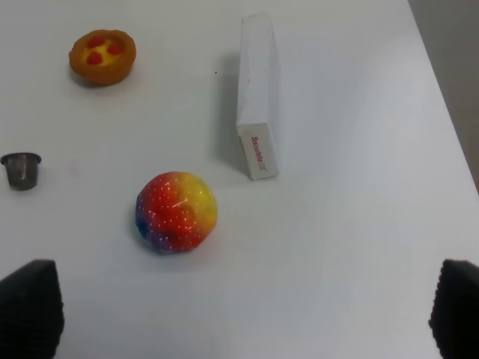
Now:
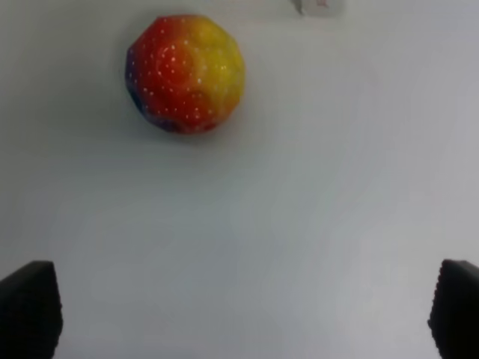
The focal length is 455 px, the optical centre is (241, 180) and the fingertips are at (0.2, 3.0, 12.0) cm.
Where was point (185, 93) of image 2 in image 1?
[177, 209]
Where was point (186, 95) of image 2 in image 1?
[178, 211]
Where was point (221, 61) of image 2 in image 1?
[200, 190]
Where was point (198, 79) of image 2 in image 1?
[185, 199]
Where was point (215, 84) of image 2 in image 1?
[197, 202]
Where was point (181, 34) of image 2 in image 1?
[173, 177]
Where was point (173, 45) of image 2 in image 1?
[168, 182]
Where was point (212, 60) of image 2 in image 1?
[193, 188]
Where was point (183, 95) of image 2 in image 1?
[176, 211]
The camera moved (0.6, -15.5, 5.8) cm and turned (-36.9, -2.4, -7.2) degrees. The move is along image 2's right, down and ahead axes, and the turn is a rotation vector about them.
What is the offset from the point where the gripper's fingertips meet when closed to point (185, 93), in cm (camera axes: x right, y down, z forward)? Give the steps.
Same point in image 1: (177, 209)
Lens distortion: small
With the camera's turn undone = (177, 209) rotated by (36.9, 2.4, 7.2) degrees = (204, -126)
Parallax in y = -126 - 93 = -219 px
Pixels from centre = -126 - 180 = -306 px
Depth = (focal length × move down - pixels from centre × move ahead) / parallax = (455 × (-15.5) - (-306) × 5.8) / (-219) = (-7052.5 - (-1774.8)) / (-219) = -5277.7 / (-219) = 24.1 cm
Right of the camera = (x - centre x) × depth / focal length = (185 - 241) × 24.1 / 455 = -3.0 cm
Down from the camera = (y - centre y) × depth / focal length = (93 - 180) × 24.1 / 455 = -4.6 cm
Offset = (right, down, depth) - fingertips = (-3.0, -4.6, 24.1) - (0.2, 3.0, 12.0) = (-3.2, -7.6, 12.1) cm
Between the fingers? no
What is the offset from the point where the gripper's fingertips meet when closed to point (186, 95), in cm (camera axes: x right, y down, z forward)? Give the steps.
Same point in image 1: (178, 211)
Lens distortion: small
With the camera's turn undone = (178, 211) rotated by (36.9, 2.4, 7.2) degrees = (205, -123)
Parallax in y = -123 - 95 = -218 px
Pixels from centre = -123 - 180 = -303 px
Depth = (focal length × move down - pixels from centre × move ahead) / parallax = (455 × (-15.5) - (-303) × 5.8) / (-218) = (-7052.5 - (-1757.4)) / (-218) = -5295.1 / (-218) = 24.3 cm
Right of the camera = (x - centre x) × depth / focal length = (186 - 241) × 24.3 / 455 = -2.9 cm
Down from the camera = (y - centre y) × depth / focal length = (95 - 180) × 24.3 / 455 = -4.5 cm
Offset = (right, down, depth) - fingertips = (-2.9, -4.5, 24.3) - (0.2, 3.0, 12.0) = (-3.1, -7.5, 12.3) cm
Between the fingers? no
